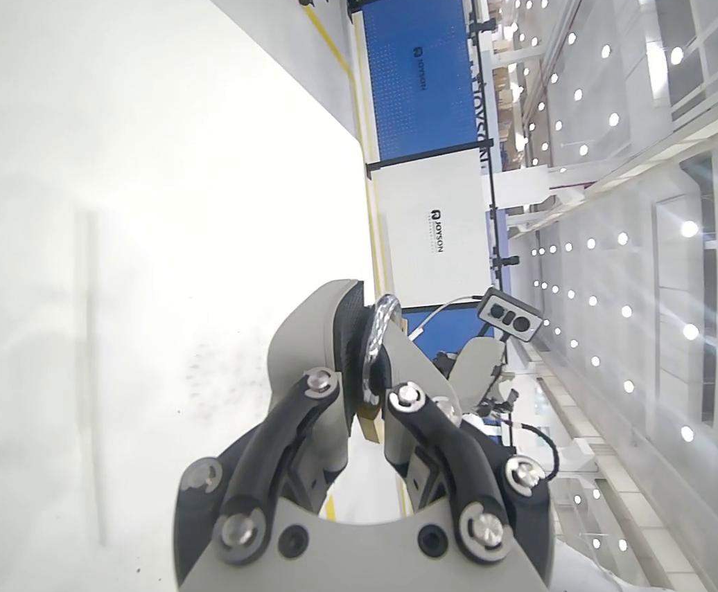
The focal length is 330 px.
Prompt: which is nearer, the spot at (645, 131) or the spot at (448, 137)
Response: The spot at (448, 137)

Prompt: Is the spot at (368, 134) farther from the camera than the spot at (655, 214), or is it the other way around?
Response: The spot at (655, 214)

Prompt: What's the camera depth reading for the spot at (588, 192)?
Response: 511 centimeters

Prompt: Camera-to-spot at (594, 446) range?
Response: 510 centimeters

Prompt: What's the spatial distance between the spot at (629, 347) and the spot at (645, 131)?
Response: 310 centimeters

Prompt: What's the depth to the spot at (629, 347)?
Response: 485 centimeters

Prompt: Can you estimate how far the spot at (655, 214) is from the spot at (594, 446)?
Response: 373 centimeters

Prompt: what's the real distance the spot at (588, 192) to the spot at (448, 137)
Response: 351 centimeters

